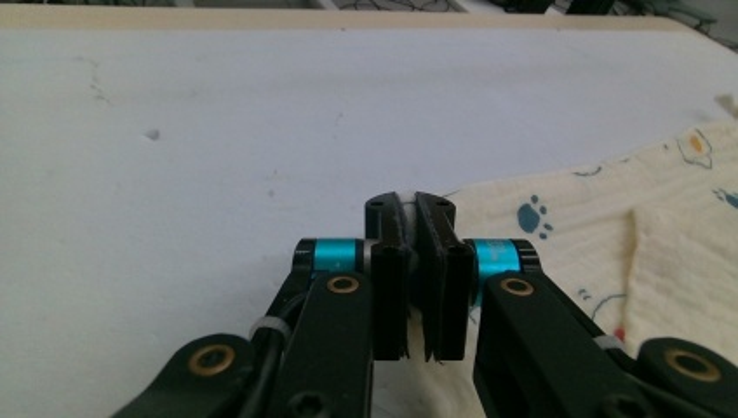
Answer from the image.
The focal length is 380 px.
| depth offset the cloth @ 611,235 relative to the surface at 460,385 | 3 inches |
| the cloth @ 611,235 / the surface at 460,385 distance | 5 inches |
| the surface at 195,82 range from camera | 7 inches |
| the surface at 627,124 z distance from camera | 9 inches |
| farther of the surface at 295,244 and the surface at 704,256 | the surface at 704,256 |
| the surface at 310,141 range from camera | 7 inches |
